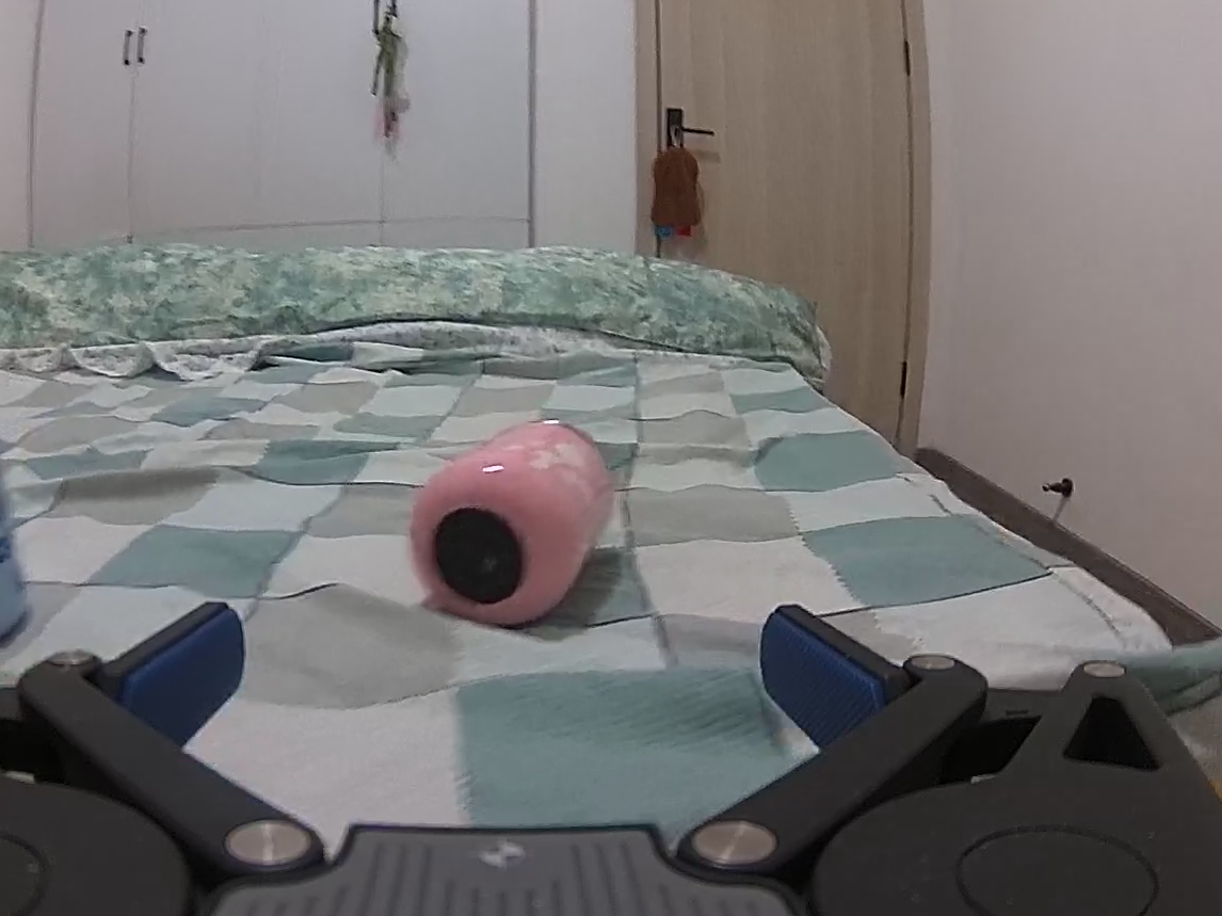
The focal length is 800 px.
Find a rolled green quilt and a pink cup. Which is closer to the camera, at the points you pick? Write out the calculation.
Rolled green quilt: at (333, 305), depth ≈ 113.1 cm
Pink cup: at (514, 524), depth ≈ 34.1 cm
Compare the depths: 34.1 < 113.1
Closer to the camera: pink cup
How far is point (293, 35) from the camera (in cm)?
217.5
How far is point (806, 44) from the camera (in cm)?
208.6
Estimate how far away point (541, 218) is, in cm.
225.0
